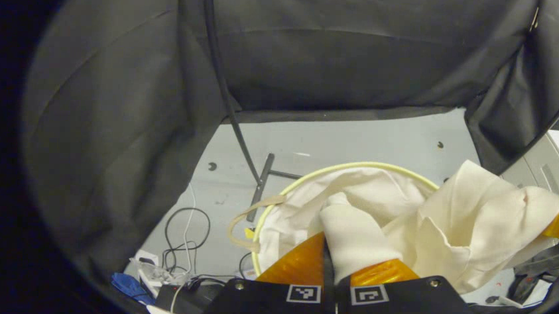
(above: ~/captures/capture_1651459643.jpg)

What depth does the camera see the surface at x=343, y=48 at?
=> 28.4 cm
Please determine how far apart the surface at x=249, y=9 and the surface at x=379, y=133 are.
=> 34.2 cm
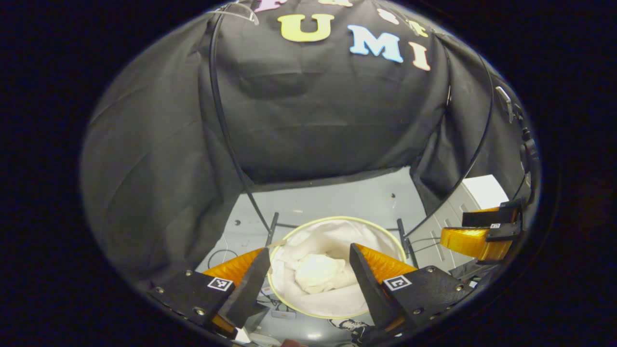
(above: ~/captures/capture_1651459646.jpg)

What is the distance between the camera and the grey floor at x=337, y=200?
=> 40.9 cm
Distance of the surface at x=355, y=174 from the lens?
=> 45.6 cm
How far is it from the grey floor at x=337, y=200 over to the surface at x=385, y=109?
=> 30.4 cm
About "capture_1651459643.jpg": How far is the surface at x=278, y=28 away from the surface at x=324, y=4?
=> 8.2 cm
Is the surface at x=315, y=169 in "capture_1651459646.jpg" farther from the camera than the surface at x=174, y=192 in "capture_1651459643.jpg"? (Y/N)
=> Y
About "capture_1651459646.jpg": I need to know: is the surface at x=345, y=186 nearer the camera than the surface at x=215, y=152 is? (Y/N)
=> N
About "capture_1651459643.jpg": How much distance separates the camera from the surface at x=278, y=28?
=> 26.9 cm
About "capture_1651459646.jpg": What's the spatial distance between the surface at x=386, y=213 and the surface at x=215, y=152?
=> 47.1 cm
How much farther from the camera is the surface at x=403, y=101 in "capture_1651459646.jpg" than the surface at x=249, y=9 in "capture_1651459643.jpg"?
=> 5.9 cm
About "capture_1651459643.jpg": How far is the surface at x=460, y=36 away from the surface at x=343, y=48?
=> 23.2 cm
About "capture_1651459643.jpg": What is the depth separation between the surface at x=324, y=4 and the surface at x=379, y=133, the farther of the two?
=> 14.5 cm
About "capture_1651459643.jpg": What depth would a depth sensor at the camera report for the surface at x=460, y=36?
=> 21.1 cm
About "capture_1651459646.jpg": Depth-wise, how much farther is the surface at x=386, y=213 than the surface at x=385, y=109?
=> 5.0 cm
